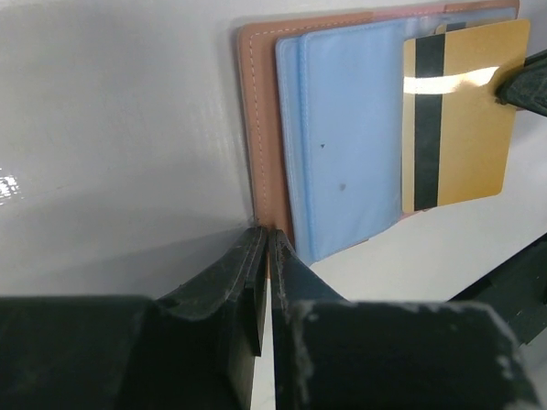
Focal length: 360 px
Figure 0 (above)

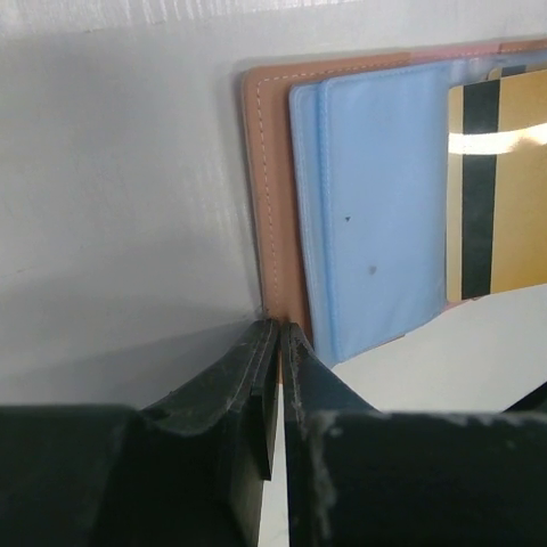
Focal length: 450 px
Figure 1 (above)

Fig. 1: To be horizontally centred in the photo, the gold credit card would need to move left.
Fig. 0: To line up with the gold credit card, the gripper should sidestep right.
